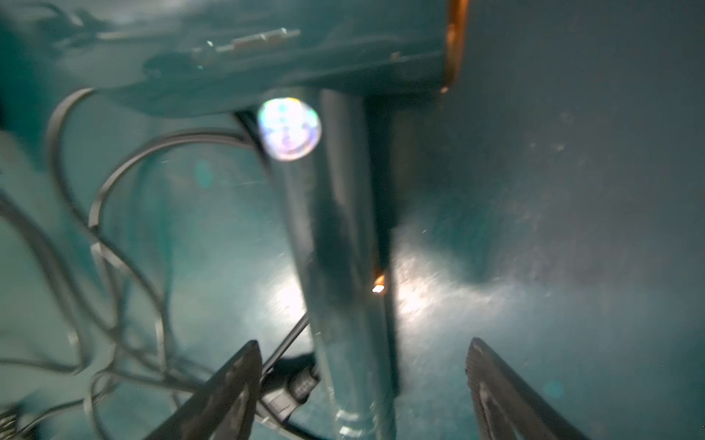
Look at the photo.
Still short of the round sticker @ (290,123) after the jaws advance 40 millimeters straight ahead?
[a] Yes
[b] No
[b]
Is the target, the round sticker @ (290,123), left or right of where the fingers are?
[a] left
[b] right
[a]
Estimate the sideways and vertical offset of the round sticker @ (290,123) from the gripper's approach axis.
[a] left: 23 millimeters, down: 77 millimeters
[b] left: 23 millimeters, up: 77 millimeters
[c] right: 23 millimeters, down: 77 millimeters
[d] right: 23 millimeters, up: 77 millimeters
[b]
